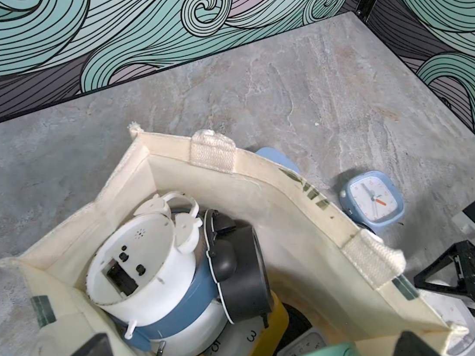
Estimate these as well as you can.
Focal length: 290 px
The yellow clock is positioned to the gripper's left.
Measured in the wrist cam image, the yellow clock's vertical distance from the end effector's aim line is 211 mm down.
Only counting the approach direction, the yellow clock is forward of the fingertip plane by 136 mm.
